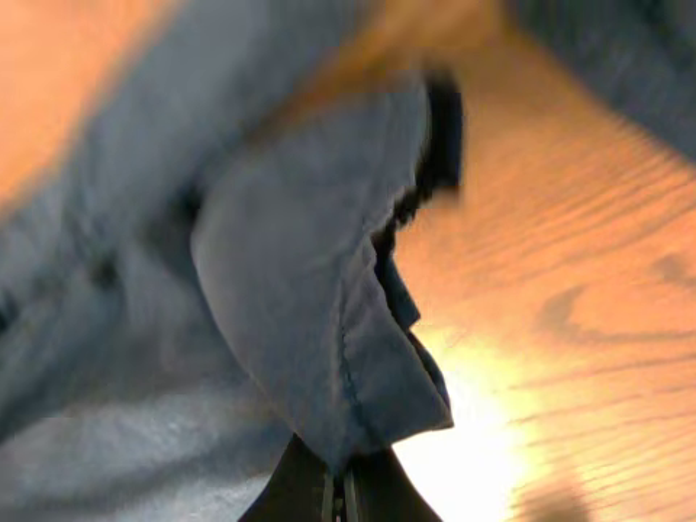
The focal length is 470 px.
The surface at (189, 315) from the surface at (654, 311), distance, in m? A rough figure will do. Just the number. 0.33
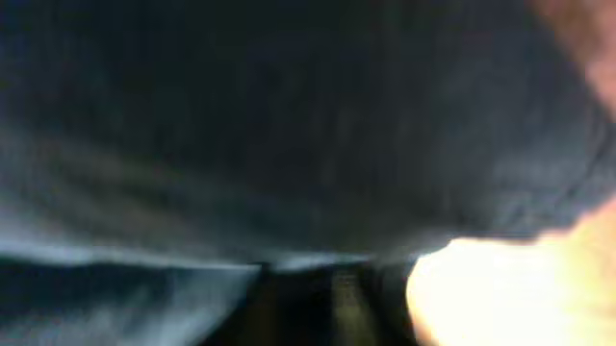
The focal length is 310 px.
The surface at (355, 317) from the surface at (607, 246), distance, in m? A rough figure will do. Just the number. 0.08
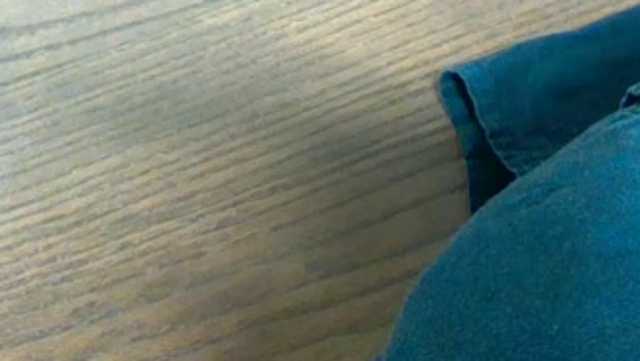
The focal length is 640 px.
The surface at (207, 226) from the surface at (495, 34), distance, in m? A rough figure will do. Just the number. 0.14
